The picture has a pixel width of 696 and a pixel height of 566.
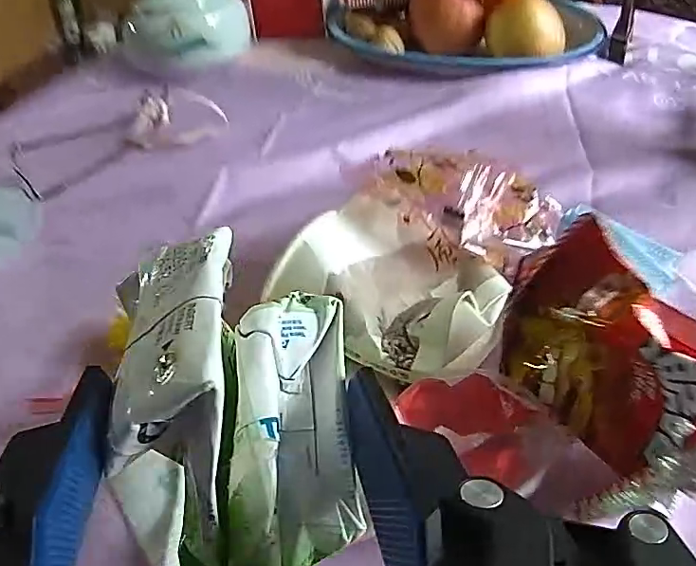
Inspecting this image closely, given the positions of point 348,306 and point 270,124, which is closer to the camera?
point 348,306

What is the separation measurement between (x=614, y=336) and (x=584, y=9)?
1.896 feet

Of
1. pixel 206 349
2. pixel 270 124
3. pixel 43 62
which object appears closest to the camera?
pixel 206 349

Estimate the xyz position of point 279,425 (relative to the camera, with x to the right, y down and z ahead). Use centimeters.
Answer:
(-1.3, 2.8, 11.4)

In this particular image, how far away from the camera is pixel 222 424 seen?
0.361 ft

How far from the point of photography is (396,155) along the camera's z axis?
251 mm

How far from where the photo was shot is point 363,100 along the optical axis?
1.521 feet

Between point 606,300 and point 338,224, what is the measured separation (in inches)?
4.71

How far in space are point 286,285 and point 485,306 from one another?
0.081 metres

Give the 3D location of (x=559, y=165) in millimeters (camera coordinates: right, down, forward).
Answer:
(144, -74, 368)

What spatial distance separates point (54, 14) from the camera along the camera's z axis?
81.57 inches

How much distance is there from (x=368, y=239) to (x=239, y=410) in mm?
151

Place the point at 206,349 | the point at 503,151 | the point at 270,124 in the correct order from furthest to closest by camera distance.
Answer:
the point at 270,124 → the point at 503,151 → the point at 206,349

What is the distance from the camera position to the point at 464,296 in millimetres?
226

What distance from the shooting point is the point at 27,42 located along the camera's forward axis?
196.9 centimetres

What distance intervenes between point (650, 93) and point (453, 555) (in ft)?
1.699

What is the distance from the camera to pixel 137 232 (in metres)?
0.329

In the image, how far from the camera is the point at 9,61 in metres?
1.894

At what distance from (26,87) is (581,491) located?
85.46 inches

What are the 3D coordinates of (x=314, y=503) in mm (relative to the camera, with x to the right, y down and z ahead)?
(-5, 44, 110)

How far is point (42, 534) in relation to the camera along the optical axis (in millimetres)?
68

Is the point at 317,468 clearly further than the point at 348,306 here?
No
